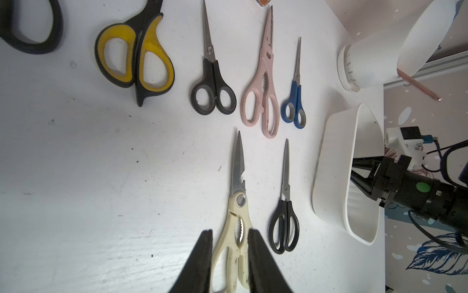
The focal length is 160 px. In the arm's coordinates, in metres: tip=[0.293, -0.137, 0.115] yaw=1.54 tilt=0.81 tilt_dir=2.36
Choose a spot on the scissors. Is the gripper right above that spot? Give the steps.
Scissors: at (266, 57)
Going straight down, the gripper lands at: (176, 200)
Error right in the picture: about 0.131 m
Error up in the picture: about 0.189 m
Picture right, in the arm's axes = (cos(yaw), sin(yaw)) = (cos(1.54), sin(1.54)) = (0.031, 1.000)
Picture up, in the arm's axes = (-sin(yaw), cos(yaw)) = (-1.000, 0.031)
Move = error right * picture right + error up * picture up = 0.131 * (0.031, 1.000) + 0.189 * (-1.000, 0.031) = (-0.185, 0.137) m
New position = tip + move = (0.293, -0.137) + (-0.185, 0.137) = (0.108, 0.000) m
Length of the move = sqrt((-0.185)^2 + 0.137^2) = 0.230 m
Lined up (within 0.02 m)? 0.230 >= 0.02, so no
